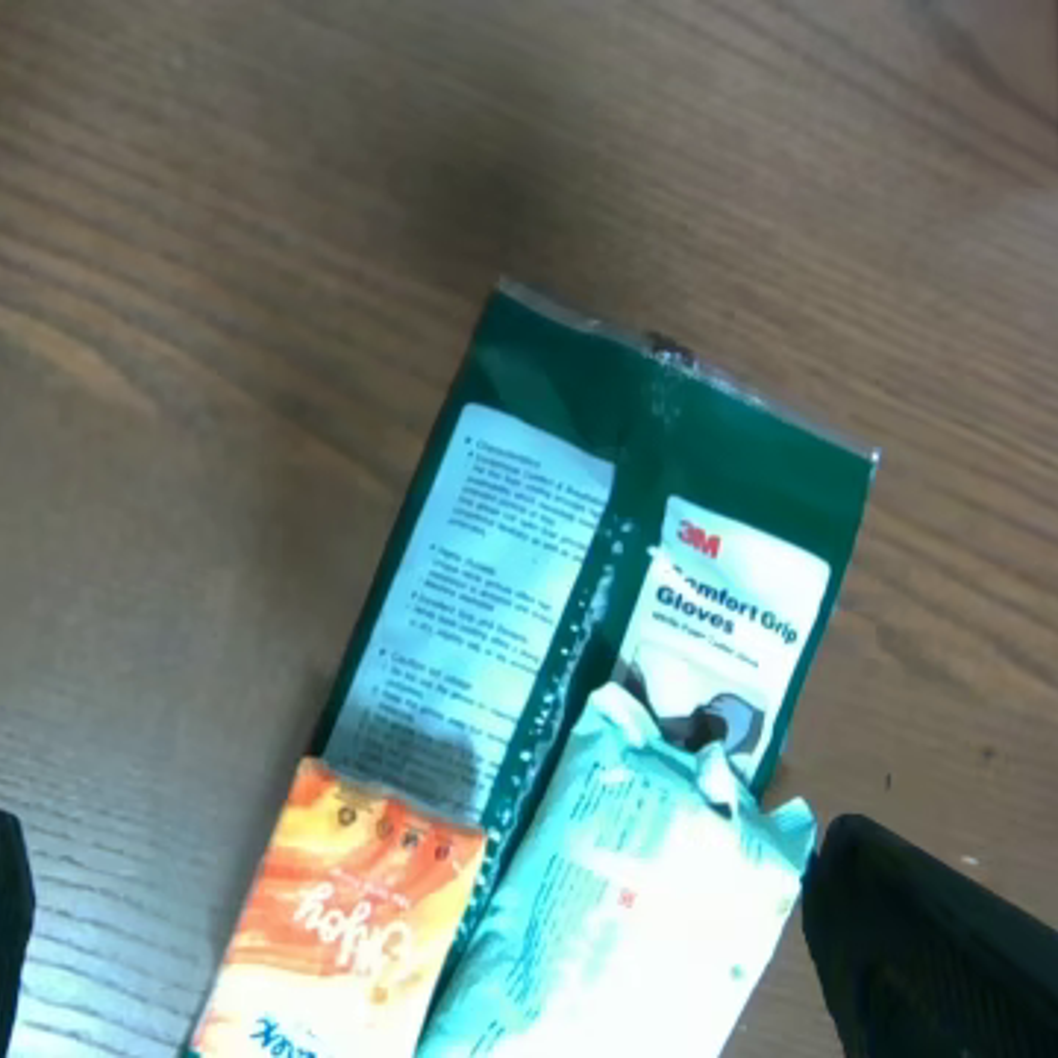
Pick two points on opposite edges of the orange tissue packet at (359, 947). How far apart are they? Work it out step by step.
Real size ~ 5.0 cm
Opposite edges: (245, 903), (437, 977)
Size in pixels = sqrt((437 - 245)**2 + (977 - 903)**2) = 206 px
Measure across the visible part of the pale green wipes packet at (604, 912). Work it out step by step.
Real size ~ 7.3 cm
Opposite edges: (509, 865), (754, 986)
Size in pixels = sqrt((754 - 509)**2 + (986 - 865)**2) = 273 px
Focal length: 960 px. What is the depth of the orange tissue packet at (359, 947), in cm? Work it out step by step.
Distance = focal length * real size / size in pixels = 960 * 5.0 / 206 = 23.3 cm
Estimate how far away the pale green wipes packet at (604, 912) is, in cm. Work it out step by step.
Distance = focal length * real size / size in pixels = 960 * 7.3 / 273 = 25.7 cm
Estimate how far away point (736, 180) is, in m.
0.33
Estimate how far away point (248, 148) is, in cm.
29.7
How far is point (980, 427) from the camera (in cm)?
32.9
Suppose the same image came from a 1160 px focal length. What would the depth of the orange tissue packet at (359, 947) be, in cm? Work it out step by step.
Distance = focal length * real size / size in pixels = 1160 * 5.0 / 206 = 28.2 cm
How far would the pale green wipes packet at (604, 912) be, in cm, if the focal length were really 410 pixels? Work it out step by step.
Distance = focal length * real size / size in pixels = 410 * 7.3 / 273 = 11.0 cm
